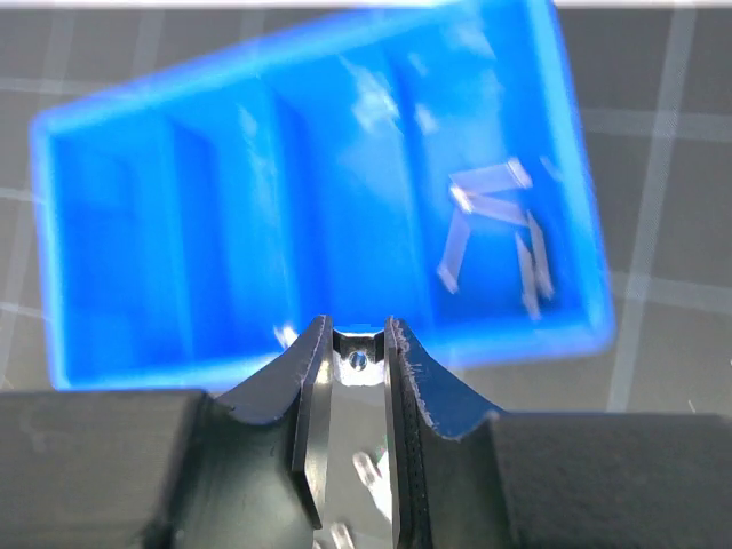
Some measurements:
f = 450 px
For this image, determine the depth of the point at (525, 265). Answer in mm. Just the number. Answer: 293
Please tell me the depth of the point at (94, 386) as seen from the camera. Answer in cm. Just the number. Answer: 29.9
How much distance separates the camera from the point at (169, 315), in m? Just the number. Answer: 0.370
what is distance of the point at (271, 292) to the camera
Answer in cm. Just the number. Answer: 34.8
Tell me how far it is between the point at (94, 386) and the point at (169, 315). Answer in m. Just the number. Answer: 0.085
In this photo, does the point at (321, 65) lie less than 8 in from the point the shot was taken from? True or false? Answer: false
